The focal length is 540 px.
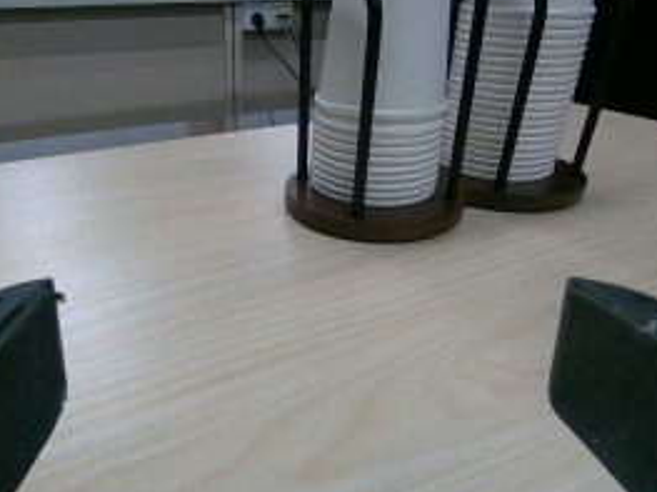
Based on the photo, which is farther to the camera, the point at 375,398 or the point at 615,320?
the point at 375,398

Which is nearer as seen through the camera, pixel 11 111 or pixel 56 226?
pixel 56 226

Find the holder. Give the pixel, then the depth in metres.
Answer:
(375, 216), 0.302 metres

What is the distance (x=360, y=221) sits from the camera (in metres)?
0.295

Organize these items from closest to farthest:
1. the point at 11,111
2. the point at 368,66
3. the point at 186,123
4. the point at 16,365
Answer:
the point at 16,365 < the point at 368,66 < the point at 11,111 < the point at 186,123

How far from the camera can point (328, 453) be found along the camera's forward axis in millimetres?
165

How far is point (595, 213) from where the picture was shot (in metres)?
0.357

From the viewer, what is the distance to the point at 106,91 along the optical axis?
4.963 feet

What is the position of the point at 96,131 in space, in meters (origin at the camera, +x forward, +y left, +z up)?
(1.545, 0.689, 0.342)

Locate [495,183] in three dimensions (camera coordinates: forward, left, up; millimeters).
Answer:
(345, -100, 38)

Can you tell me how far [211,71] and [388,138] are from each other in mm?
1478

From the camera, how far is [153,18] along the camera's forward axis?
149.1cm

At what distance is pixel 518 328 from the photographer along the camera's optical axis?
234mm

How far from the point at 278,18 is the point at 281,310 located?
1654mm

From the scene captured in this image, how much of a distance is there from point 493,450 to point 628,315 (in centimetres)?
10.9

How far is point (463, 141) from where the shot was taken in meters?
0.314

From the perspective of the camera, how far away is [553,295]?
0.262m

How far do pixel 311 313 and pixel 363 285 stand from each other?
0.035 metres
